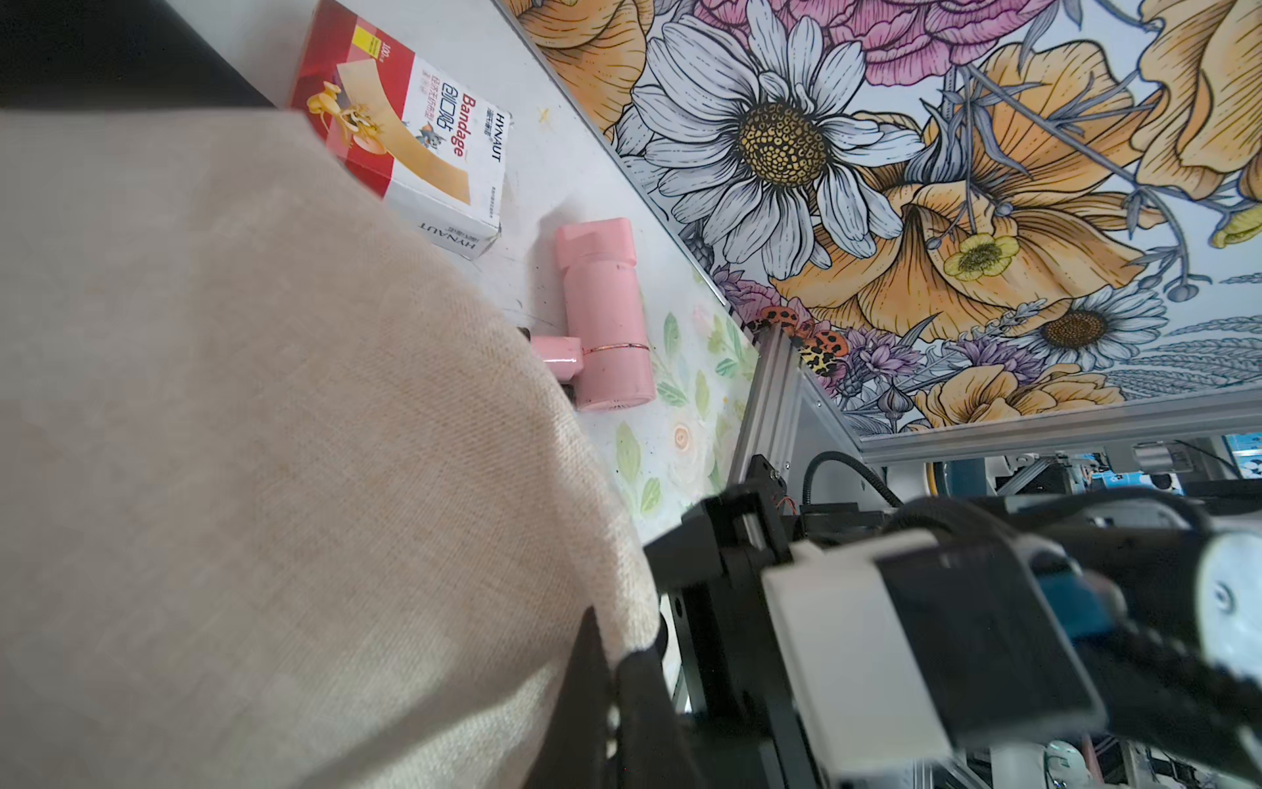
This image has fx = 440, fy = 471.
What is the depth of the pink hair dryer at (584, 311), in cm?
37.4
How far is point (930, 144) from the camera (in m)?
0.450
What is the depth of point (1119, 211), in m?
0.426
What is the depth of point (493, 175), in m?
0.333
